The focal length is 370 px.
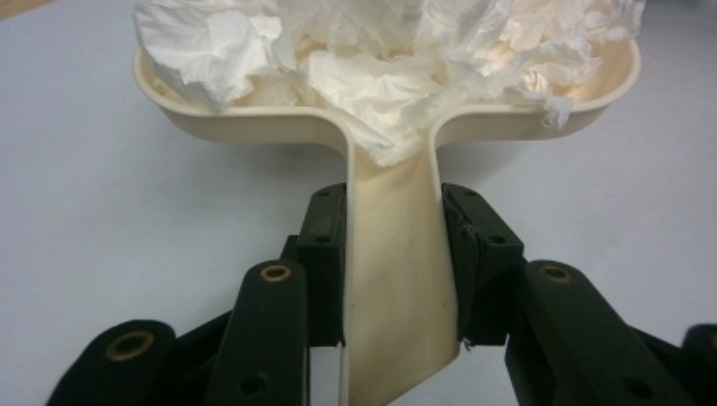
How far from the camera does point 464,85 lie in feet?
0.357

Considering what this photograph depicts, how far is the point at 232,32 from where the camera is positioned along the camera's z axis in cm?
9.8

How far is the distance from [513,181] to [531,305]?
150mm

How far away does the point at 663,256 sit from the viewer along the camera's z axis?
17.8 centimetres

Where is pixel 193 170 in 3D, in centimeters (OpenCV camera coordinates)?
(-9.2, -1.9, 20.5)

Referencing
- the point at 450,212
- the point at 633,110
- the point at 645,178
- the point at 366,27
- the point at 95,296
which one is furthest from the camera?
the point at 633,110

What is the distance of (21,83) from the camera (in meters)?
0.244

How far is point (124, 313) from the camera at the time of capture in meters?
0.166

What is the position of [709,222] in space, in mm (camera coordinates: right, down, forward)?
(180, 10, 187)

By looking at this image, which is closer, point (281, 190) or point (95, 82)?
point (281, 190)

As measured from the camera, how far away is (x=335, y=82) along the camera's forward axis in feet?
0.381

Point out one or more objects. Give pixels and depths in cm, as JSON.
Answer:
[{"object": "pan", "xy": [254, 129], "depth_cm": 10.4}, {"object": "paper", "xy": [381, 51], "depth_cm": 12.3}]

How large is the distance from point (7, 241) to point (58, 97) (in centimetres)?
10.4

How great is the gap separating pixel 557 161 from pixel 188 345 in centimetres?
20.7

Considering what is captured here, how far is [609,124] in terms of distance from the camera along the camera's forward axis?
0.219m

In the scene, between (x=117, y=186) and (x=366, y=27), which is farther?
(x=117, y=186)

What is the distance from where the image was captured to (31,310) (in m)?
0.168

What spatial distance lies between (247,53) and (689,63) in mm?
296
